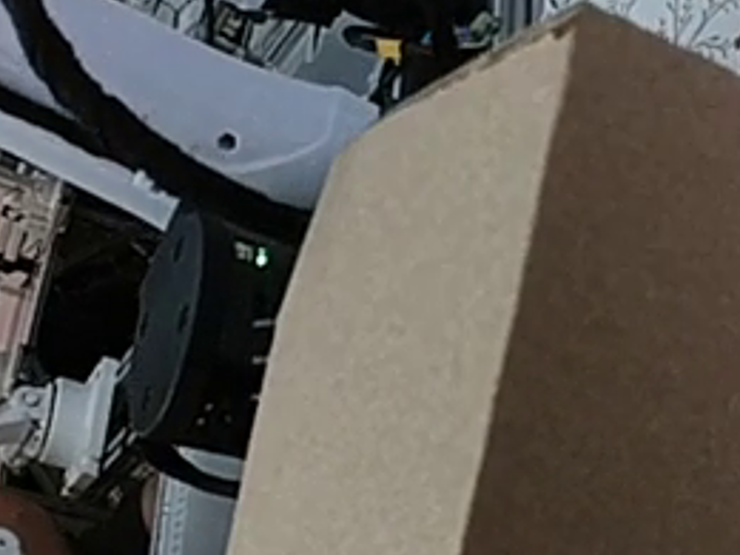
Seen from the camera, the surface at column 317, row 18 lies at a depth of 57 centimeters.
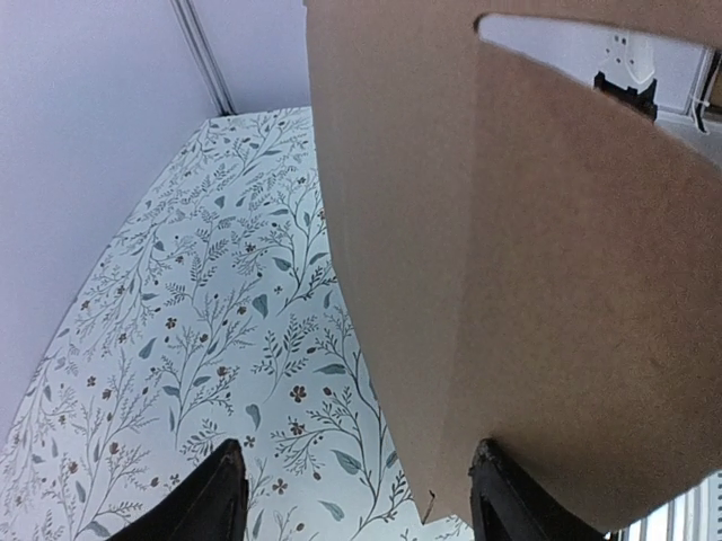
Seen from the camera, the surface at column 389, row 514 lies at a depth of 27 centimeters.
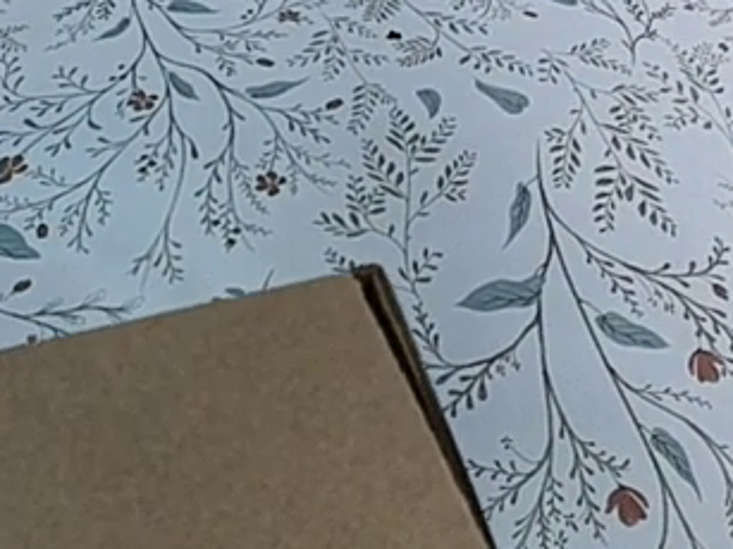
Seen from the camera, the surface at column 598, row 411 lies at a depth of 29 centimeters.
